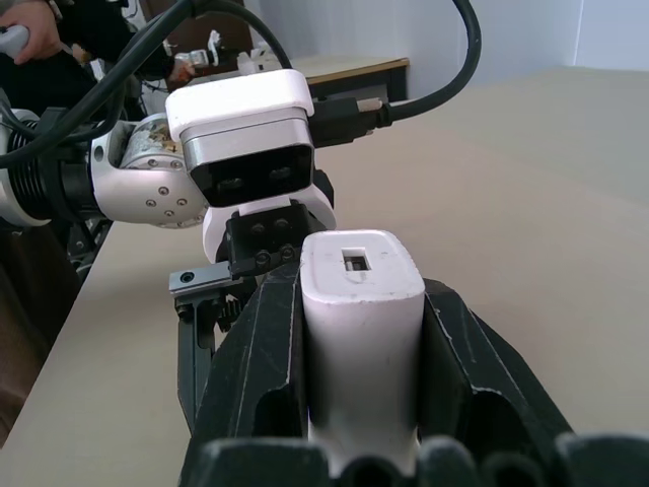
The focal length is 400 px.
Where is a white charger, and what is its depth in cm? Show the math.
Position in the image: (361, 279)
Endpoints: (308, 354), (418, 351)
Apparent size = sqrt((418 - 308)**2 + (354 - 351)**2) = 110 px
Real size ~ 1.9 cm
Distance = focal length * real size / apparent size = 400 * 1.9 / 110 = 6.9 cm
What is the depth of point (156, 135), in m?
0.230
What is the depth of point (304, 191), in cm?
18.1
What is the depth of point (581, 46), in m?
0.732
